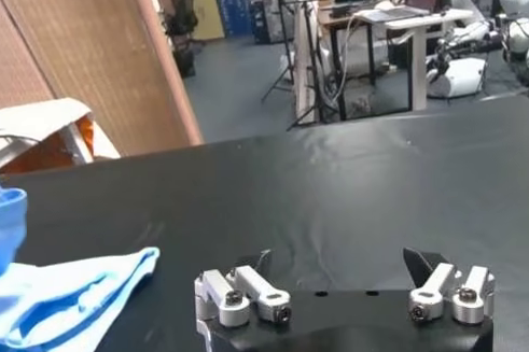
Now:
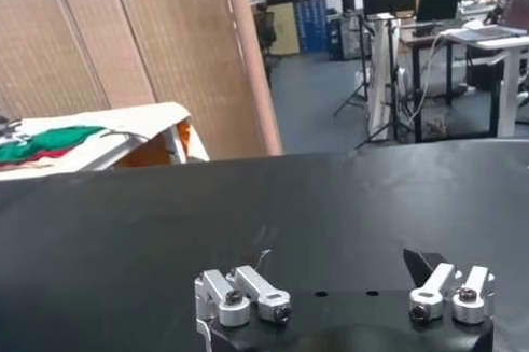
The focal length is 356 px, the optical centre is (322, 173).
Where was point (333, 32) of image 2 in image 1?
[257, 15]
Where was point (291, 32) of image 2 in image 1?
[213, 16]
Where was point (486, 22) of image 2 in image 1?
[400, 2]
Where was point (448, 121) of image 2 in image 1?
[372, 99]
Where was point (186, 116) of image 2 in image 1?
[87, 113]
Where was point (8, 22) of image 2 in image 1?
out of view
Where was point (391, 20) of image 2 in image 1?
[307, 2]
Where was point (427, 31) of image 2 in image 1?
[343, 12]
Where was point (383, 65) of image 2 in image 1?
[303, 47]
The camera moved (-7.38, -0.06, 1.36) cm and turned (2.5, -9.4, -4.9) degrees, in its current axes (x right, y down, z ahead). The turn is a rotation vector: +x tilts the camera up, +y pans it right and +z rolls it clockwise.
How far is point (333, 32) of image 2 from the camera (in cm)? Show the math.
In image 1: (257, 15)
Lens distortion: small
With the camera's turn undone = (257, 15) rotated by (-2.5, 9.4, 4.9) degrees = (329, 33)
Disparity in x = 329 - 333 = -4 px, too small to triangulate
Estimated depth ~ 605.2 cm
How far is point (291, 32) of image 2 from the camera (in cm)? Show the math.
In image 1: (213, 16)
Lens distortion: small
With the camera's turn undone = (213, 16) rotated by (-2.5, 9.4, 4.9) degrees = (288, 33)
Disparity in x = 288 - 291 = -3 px, too small to triangulate
Estimated depth ~ 631.6 cm
